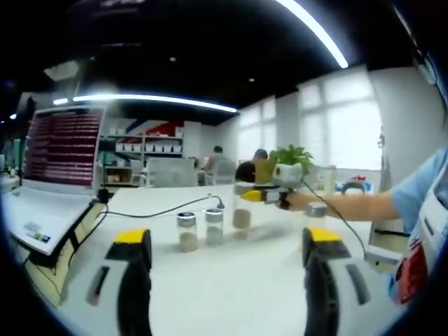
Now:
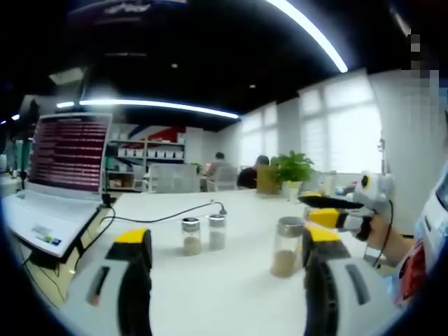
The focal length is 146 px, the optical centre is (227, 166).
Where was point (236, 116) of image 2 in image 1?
[235, 110]
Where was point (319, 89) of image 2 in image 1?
[319, 84]
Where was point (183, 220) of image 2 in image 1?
[178, 215]
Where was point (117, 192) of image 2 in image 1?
[115, 187]
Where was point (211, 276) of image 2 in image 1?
[208, 274]
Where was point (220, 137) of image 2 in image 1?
[218, 131]
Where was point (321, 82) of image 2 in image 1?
[321, 78]
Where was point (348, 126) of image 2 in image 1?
[348, 121]
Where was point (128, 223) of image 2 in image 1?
[122, 218]
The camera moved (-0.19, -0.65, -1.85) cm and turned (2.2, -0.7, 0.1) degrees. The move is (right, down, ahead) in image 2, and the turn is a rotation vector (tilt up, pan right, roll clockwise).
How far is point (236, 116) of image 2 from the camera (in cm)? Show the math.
Match in image 1: (235, 110)
Lens distortion: small
Without the rotation = (235, 110) rotated by (-2.2, 0.7, -0.1) degrees = (237, 116)
Parallax in x = 237 - 236 = 1 px, too small to triangulate
Estimated depth ~ 431.0 cm
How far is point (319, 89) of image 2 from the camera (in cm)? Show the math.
Match in image 1: (319, 84)
Lens distortion: too large to triangulate
Estimated depth ~ 221.4 cm
